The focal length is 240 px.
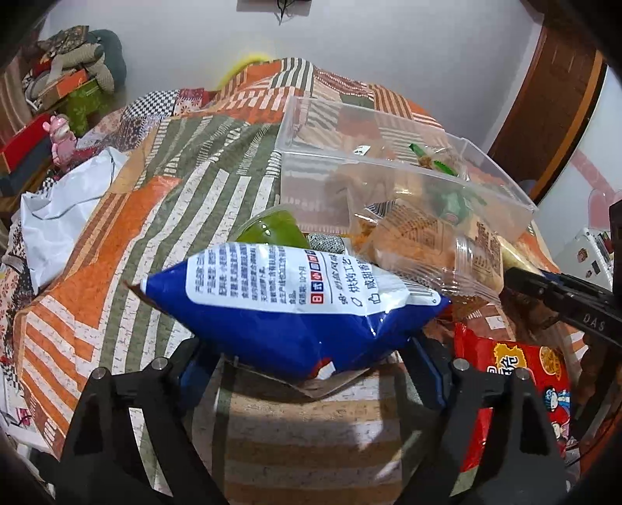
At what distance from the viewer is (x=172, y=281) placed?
6.2 centimetres

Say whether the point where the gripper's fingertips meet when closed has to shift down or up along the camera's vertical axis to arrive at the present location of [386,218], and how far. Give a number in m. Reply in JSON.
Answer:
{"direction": "up", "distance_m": 0.051}

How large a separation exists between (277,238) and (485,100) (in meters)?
2.278

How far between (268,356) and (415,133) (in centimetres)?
29.7

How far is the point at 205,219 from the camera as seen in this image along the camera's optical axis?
18.3cm

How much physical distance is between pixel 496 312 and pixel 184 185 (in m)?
0.293

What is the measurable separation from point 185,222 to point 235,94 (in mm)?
443

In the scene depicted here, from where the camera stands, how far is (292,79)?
0.463 metres

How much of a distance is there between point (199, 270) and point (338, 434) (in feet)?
0.313

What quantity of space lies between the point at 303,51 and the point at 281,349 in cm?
154.8

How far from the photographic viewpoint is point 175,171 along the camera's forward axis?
215 millimetres

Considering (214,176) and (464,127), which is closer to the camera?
(214,176)

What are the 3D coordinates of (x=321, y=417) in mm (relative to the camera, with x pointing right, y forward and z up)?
(4, 94, -79)

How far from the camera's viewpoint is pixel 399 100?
599 mm

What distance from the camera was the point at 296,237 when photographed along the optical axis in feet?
0.433

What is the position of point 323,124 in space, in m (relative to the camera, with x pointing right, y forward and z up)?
(0.014, 0.256, 0.150)

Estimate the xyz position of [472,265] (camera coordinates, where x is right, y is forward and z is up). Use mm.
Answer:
(77, 96, -7)

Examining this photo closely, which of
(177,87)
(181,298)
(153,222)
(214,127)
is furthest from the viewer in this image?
(177,87)

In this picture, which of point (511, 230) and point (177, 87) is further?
point (177, 87)

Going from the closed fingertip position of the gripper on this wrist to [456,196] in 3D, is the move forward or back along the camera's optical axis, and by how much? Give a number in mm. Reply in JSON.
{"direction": "forward", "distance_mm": 23}

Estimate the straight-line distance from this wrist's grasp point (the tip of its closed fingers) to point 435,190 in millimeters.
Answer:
120

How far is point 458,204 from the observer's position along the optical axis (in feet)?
0.524

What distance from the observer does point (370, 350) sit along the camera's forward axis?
75 millimetres

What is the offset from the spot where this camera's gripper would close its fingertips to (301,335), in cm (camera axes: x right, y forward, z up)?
(-0.3, -6.0, 0.9)

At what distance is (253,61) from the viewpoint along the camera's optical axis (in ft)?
3.395

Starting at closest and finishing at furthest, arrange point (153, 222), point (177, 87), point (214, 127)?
point (153, 222)
point (214, 127)
point (177, 87)

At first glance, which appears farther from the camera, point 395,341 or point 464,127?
point 464,127
